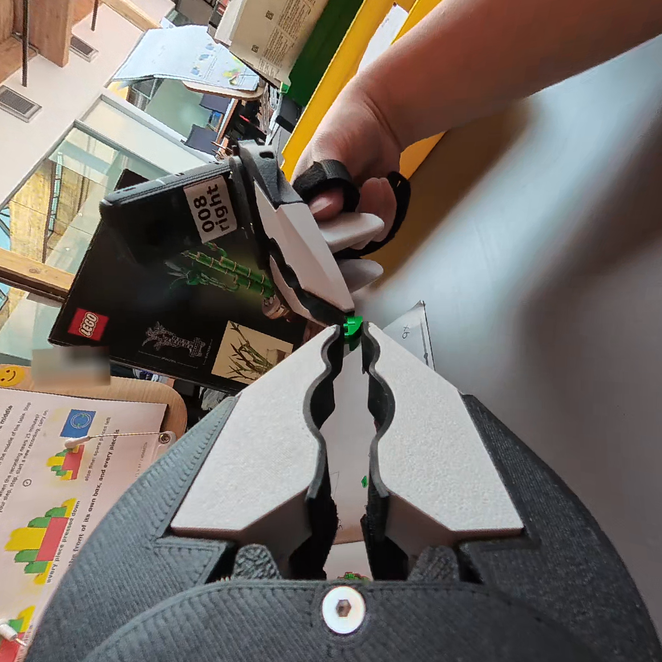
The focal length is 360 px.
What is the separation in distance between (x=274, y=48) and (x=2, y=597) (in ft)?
2.656

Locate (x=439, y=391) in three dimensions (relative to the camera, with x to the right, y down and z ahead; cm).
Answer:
(3.0, 1.7, 9.4)

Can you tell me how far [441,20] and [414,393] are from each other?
23.1 centimetres

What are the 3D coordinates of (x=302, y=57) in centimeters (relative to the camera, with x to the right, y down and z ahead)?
(-4.4, -45.9, 65.7)

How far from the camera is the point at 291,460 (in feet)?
0.250

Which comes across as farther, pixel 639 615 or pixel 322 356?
pixel 322 356

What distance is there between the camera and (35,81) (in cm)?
547.5

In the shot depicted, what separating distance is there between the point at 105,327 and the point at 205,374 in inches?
3.99

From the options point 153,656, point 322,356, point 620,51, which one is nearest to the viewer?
point 153,656

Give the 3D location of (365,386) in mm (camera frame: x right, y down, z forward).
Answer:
(36, 58, 359)

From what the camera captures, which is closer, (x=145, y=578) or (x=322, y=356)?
(x=145, y=578)

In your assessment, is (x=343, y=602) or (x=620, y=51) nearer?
(x=343, y=602)

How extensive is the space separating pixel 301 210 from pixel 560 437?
18.4 centimetres

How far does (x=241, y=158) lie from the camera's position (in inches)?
8.87

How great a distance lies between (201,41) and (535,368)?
1.447 m

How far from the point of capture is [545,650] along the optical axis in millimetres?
41

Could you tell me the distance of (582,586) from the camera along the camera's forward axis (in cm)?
5.0

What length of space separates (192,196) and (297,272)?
0.124 m

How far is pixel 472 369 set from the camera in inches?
10.10

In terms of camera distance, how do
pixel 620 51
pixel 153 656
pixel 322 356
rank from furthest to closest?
pixel 620 51 > pixel 322 356 > pixel 153 656

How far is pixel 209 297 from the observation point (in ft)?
1.366

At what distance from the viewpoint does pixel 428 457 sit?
7.4 cm

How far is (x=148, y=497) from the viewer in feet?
0.231
